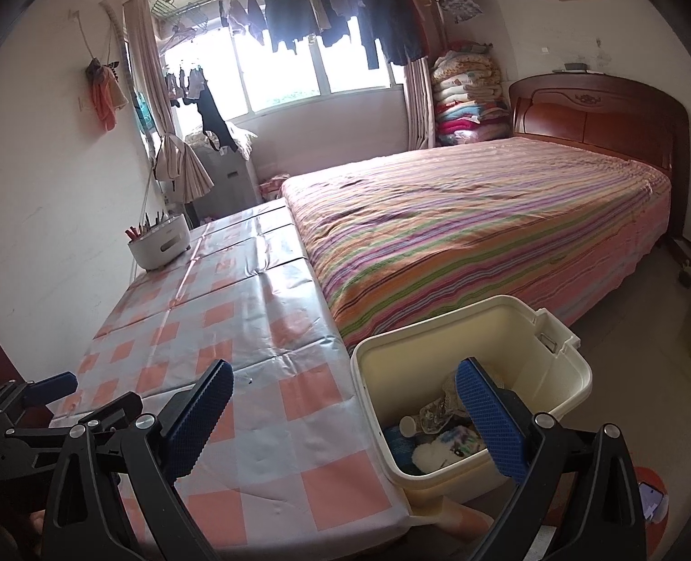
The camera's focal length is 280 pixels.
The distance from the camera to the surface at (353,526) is 137 millimetres.
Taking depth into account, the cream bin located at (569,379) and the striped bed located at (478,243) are 294 millimetres apart.
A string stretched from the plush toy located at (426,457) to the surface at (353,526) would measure 167 millimetres.
